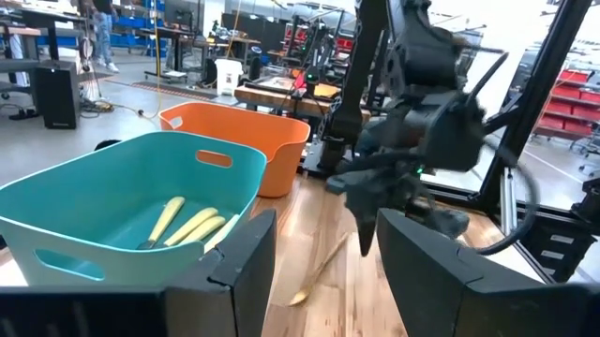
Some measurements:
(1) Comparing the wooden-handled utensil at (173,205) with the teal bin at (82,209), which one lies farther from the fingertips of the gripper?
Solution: wooden-handled utensil
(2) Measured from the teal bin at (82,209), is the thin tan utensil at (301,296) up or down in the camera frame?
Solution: down
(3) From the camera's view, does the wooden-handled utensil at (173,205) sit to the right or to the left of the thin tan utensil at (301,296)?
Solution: left
